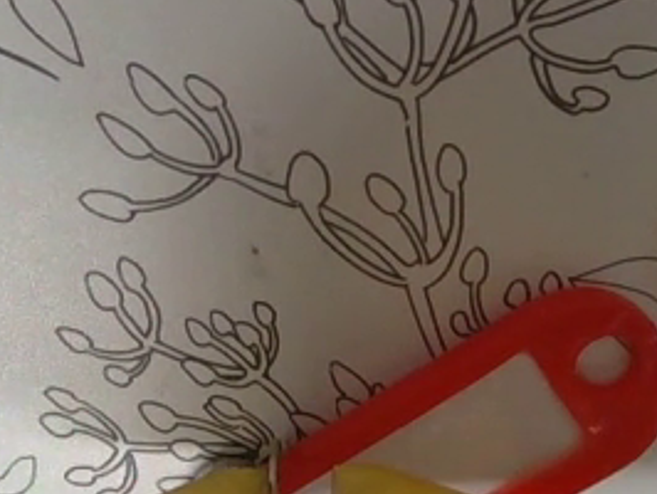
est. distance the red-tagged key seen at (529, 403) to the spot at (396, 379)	0.014 m.
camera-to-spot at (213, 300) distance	0.099 m.
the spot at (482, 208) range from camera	0.095 m.
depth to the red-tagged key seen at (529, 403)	0.103 m.
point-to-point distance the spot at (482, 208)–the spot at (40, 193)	0.043 m.
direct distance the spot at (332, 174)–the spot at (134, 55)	0.022 m.
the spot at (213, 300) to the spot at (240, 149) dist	0.016 m.
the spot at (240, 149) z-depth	0.092 m.
